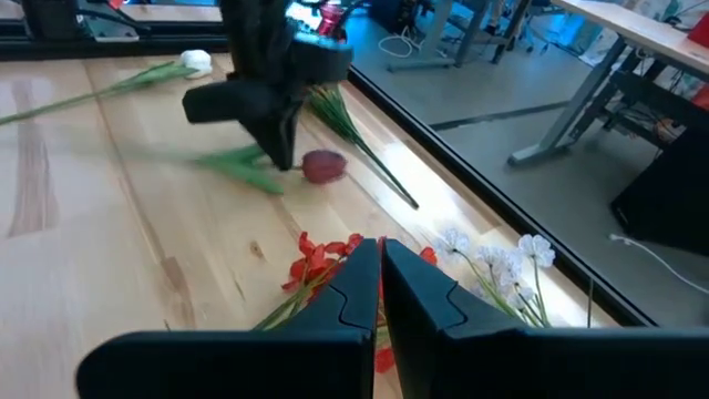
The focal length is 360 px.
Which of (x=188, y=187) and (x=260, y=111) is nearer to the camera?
(x=260, y=111)

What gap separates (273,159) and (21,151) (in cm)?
22.8

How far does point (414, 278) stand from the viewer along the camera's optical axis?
79 mm

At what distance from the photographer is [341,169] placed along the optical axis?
1.306 ft

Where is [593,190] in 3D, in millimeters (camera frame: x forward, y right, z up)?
(2160, 1458, 37)

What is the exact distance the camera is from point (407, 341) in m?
0.08

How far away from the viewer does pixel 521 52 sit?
382.1 centimetres

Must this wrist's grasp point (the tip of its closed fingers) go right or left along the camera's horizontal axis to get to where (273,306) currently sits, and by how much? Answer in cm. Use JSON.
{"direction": "left", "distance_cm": 7.2}

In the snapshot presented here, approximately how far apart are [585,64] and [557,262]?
15.513ft

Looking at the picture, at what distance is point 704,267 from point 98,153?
2.60 m

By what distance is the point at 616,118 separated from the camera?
2488 millimetres

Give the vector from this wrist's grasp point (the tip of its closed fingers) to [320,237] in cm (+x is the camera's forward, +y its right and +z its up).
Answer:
(23.1, -4.0, -2.1)

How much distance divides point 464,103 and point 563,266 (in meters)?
2.44

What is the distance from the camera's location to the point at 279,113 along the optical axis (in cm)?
32.7

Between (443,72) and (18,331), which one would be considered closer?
(18,331)

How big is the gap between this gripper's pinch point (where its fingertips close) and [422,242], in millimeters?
268

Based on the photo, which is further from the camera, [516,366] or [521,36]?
[521,36]

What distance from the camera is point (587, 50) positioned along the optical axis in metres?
4.13

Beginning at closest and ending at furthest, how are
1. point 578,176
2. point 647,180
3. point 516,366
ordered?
point 516,366 → point 647,180 → point 578,176

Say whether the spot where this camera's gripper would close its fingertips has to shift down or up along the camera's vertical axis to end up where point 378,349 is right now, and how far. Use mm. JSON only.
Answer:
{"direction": "down", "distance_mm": 97}

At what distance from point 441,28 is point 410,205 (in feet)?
8.95

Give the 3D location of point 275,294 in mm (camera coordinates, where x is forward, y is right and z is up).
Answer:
(288, -61, -78)

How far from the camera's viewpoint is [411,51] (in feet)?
9.93

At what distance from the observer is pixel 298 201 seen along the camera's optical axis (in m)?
0.37

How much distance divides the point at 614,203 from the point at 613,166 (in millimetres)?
538

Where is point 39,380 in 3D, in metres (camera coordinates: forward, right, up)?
(0.212, -0.185, -0.109)

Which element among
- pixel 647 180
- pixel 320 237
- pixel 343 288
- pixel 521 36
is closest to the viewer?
pixel 343 288
